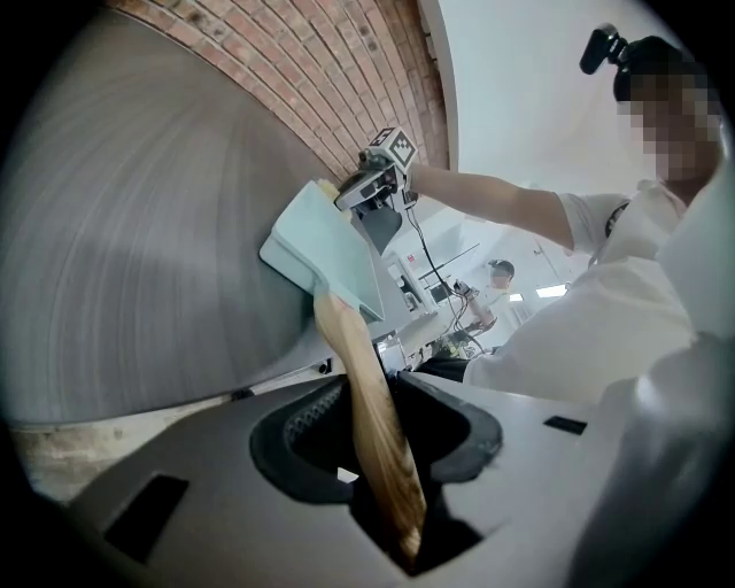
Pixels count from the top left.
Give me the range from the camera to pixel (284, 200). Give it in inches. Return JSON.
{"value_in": 9.3}
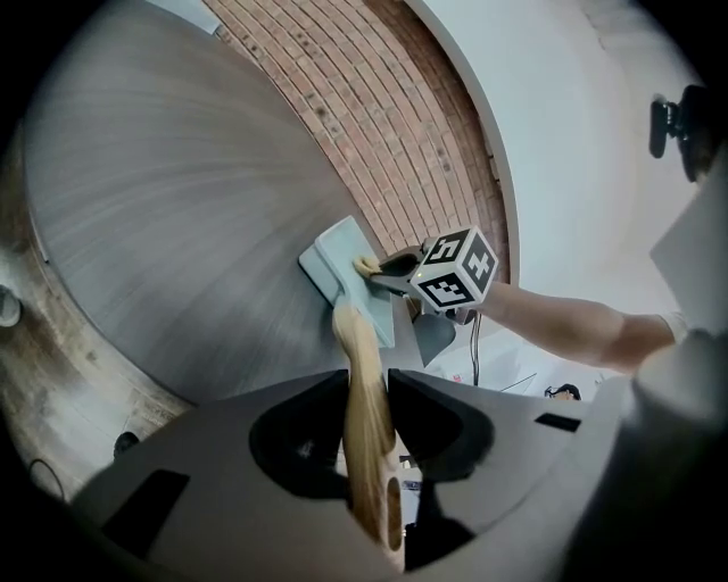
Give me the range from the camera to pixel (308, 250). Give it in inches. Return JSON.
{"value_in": 6.0}
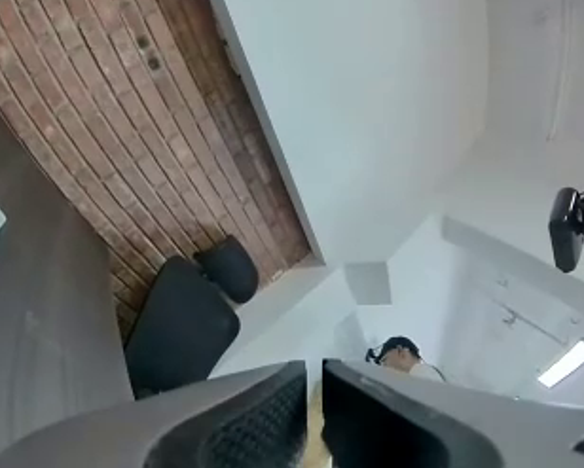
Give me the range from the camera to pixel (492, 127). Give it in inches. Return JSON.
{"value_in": 71.5}
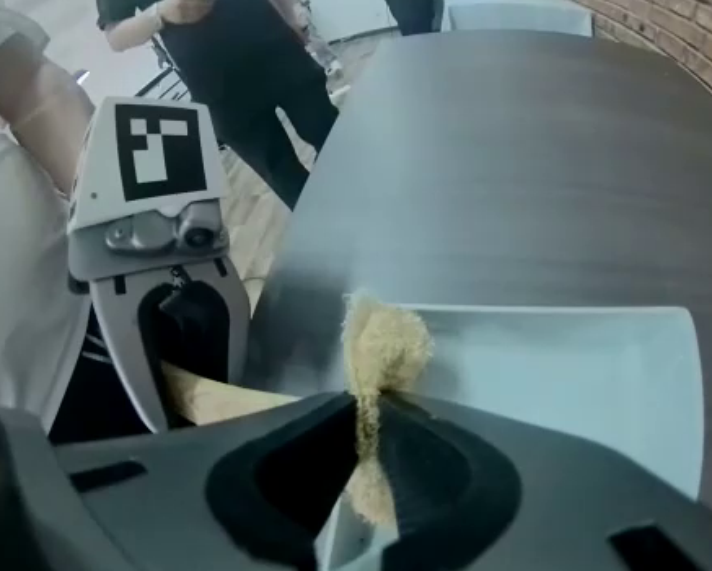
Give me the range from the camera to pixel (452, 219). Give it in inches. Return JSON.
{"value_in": 7.6}
